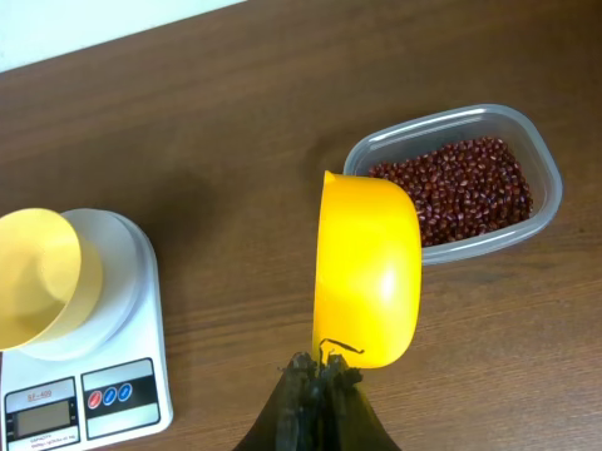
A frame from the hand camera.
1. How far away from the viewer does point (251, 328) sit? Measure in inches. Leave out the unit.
14.8
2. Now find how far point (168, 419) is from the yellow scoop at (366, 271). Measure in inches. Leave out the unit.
12.6
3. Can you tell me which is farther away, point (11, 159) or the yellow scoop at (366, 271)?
point (11, 159)
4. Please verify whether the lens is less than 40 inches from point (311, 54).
Yes.
